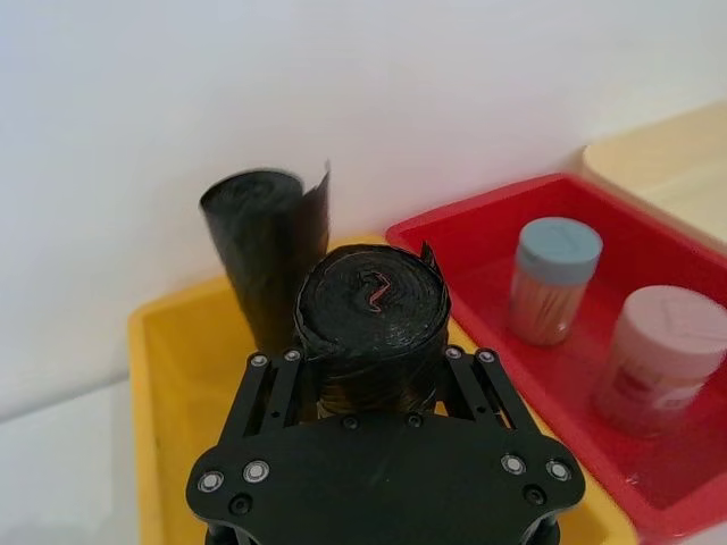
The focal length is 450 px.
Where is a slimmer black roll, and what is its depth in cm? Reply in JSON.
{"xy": [372, 311], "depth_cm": 14.1}
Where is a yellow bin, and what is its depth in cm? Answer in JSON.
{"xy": [190, 340], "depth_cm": 29.6}
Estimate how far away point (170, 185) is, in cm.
27.3
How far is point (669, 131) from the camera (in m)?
0.441
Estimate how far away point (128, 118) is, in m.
0.242
